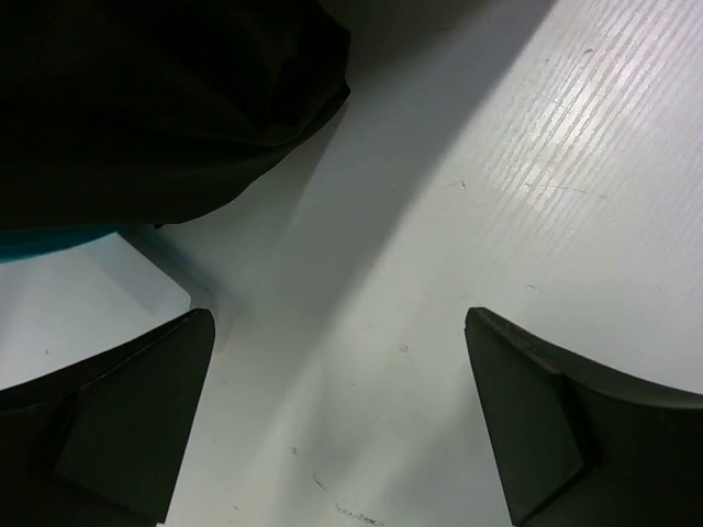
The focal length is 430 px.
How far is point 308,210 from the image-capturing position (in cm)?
24.0

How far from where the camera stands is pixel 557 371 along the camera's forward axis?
86mm

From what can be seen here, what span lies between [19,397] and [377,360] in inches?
6.49

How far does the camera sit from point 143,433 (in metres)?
0.101

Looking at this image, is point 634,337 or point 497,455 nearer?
point 497,455

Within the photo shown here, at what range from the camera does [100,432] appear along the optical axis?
0.084 meters

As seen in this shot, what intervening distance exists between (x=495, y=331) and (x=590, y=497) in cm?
5.0

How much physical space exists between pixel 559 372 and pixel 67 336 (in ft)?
1.189

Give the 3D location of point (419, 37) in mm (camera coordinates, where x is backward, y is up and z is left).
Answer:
(-211, 115, -32)

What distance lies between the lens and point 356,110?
227mm

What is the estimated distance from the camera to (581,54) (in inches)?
7.01

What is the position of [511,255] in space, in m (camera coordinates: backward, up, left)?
(-0.193, 0.006, -0.071)

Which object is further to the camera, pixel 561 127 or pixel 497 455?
pixel 561 127

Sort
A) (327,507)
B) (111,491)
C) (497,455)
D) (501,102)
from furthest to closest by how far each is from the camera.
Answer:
(327,507) > (501,102) > (497,455) > (111,491)

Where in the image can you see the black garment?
(154, 99)

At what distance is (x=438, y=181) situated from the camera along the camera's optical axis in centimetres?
20.8

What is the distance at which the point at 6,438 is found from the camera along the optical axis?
0.203ft

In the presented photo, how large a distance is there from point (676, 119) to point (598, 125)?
2.7 centimetres
